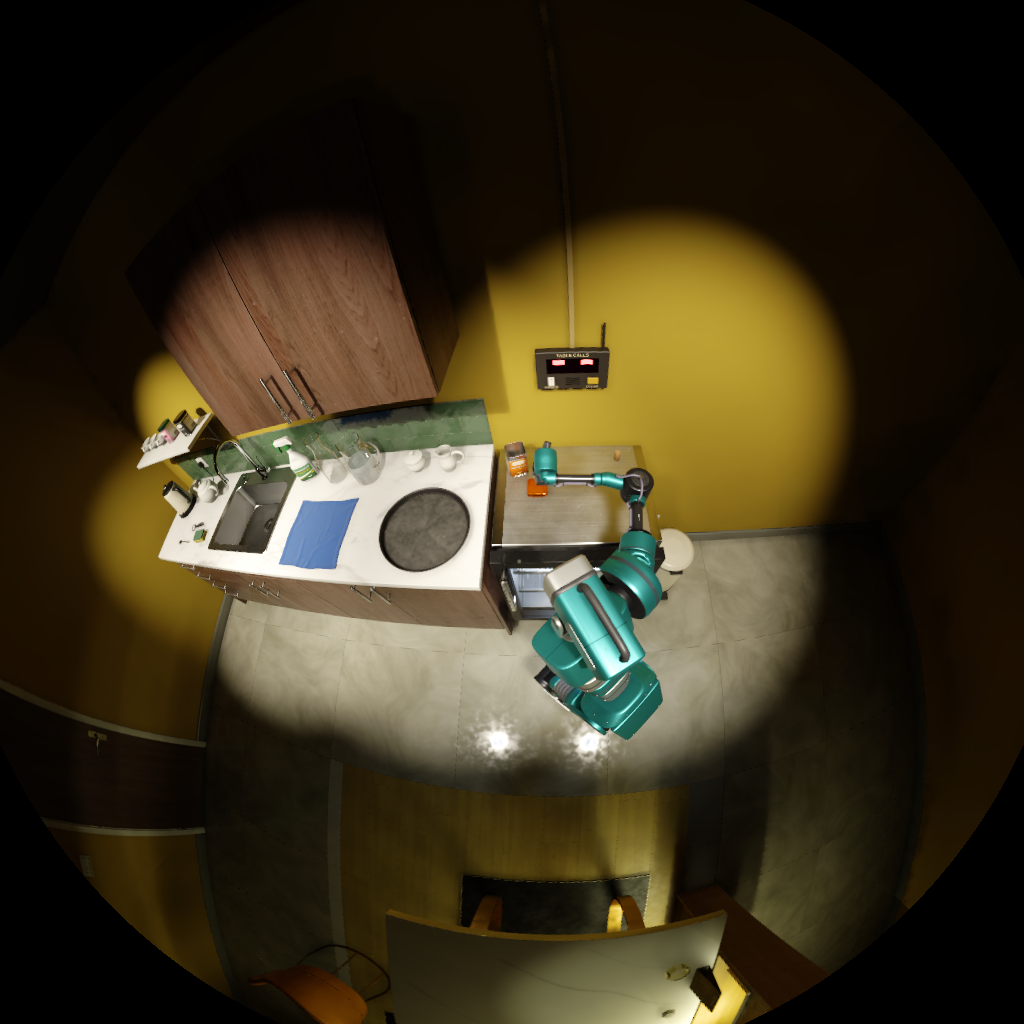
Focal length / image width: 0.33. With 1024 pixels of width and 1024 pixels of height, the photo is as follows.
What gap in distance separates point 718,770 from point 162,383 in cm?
354.9

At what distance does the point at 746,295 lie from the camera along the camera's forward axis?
28.28 inches

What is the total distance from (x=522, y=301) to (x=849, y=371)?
135.9 cm

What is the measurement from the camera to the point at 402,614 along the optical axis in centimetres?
159.2

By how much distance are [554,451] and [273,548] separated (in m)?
1.247

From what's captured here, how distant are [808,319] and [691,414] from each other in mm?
621

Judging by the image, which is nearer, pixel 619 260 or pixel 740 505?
pixel 619 260

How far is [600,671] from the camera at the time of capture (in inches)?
20.51

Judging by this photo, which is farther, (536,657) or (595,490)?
(536,657)

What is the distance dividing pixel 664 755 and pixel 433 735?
1253 mm

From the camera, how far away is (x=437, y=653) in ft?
5.937

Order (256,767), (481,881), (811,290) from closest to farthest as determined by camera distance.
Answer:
(811,290) < (481,881) < (256,767)

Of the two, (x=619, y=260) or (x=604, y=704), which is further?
(x=604, y=704)

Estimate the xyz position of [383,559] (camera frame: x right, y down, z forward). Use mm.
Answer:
(-458, 169, 1142)

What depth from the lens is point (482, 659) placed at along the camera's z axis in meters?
1.768

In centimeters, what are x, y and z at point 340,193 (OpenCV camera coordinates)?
(-30.4, -56.5, 35.3)

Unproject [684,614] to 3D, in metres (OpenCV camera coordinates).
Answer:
(1.012, 0.601, 1.750)

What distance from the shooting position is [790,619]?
1.584 m

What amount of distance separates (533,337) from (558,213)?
16.03 inches

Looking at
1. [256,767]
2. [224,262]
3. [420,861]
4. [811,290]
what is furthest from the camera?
[256,767]

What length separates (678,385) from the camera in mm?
1062

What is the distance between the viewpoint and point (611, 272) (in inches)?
29.73

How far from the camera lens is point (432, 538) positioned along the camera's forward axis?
1.162 meters
